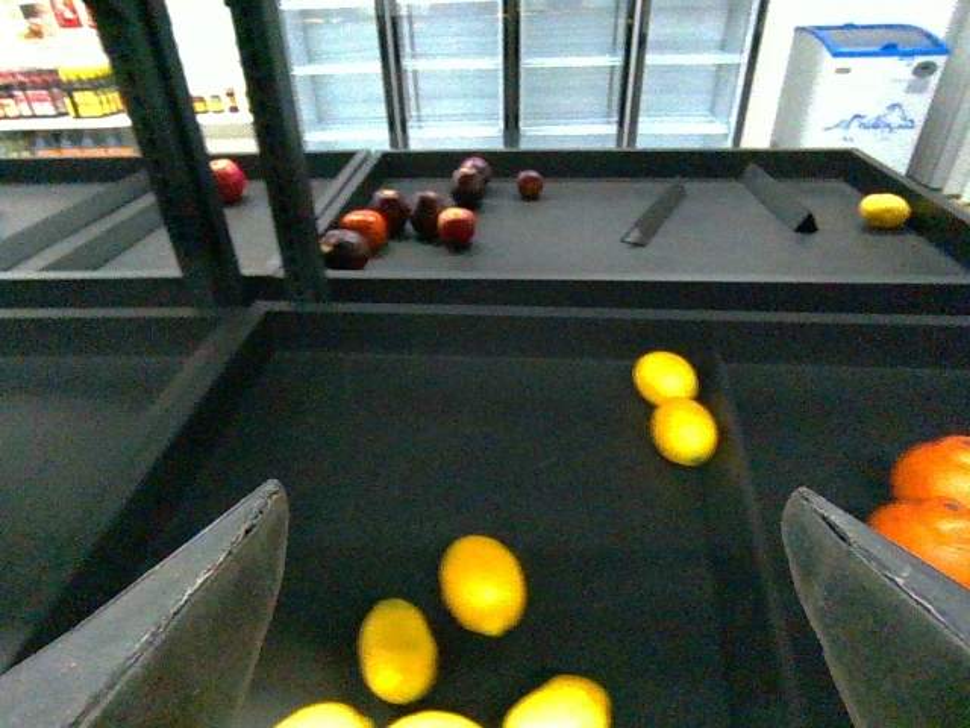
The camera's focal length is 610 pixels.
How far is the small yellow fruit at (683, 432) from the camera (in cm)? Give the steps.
Physical size ≈ 7.2 cm
Edges: (650, 432), (717, 432)
Size in pixels = 717 - 650 = 67 px
Depth = focal length · physical size / size in pixels = 610 · 7.2 / 67 = 65.6 cm
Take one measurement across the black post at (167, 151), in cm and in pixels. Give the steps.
Physical size ≈ 7.4 cm
Edges: (145, 159), (202, 139)
Size in pixels = √((202 - 145)² + (159 - 139)²) = 60 px
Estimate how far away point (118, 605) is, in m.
0.070
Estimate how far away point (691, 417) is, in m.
0.670
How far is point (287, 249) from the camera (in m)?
0.859
